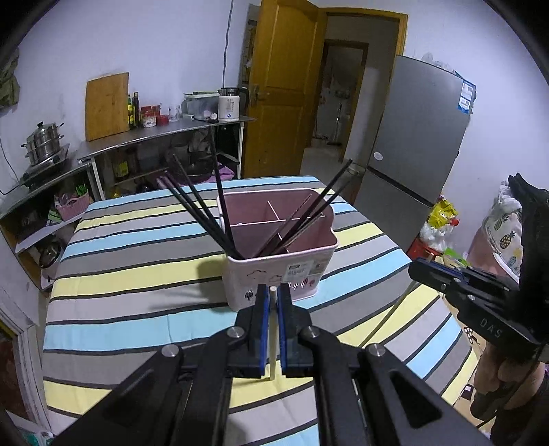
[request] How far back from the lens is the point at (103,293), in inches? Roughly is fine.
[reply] 10 inches
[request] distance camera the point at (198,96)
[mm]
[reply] 1157 millimetres
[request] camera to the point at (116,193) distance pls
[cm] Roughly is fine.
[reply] 120 centimetres
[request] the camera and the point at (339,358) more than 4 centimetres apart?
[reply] yep
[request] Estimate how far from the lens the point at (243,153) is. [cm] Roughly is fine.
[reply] 160 centimetres
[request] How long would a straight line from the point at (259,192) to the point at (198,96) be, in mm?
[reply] 1337 millimetres
